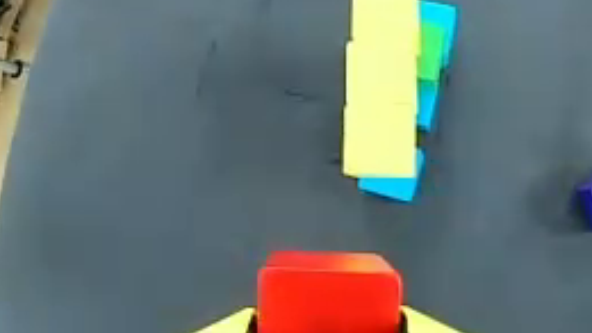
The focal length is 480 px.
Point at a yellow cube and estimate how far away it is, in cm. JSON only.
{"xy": [376, 128], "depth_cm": 21.1}
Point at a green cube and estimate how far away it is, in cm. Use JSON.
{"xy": [431, 53], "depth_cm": 24.2}
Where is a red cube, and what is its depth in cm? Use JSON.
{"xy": [331, 306], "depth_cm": 10.2}
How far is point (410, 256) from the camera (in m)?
0.286
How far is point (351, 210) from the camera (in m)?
0.298
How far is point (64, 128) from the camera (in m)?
0.358
